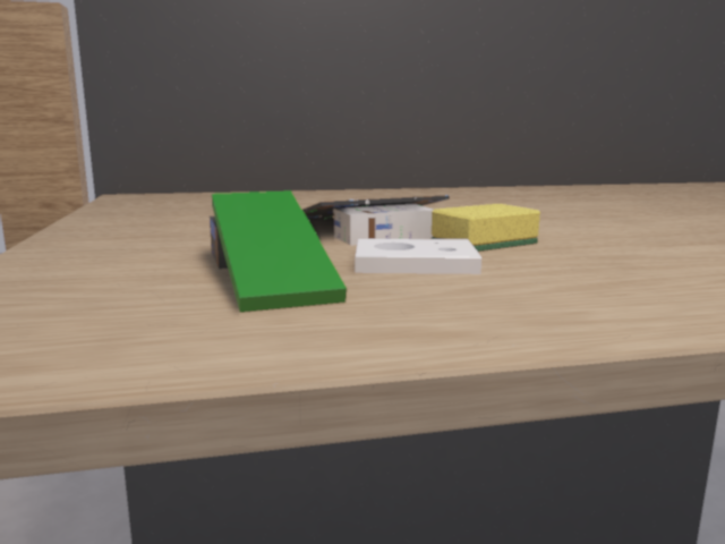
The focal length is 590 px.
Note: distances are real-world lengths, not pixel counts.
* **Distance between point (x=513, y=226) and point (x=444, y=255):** 117 millimeters
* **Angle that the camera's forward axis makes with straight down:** 76 degrees
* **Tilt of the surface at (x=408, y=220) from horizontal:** 90 degrees
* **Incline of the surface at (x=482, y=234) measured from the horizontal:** 90 degrees
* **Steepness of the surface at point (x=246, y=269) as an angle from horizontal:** 15 degrees
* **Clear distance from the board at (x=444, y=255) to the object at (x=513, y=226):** 5 millimeters
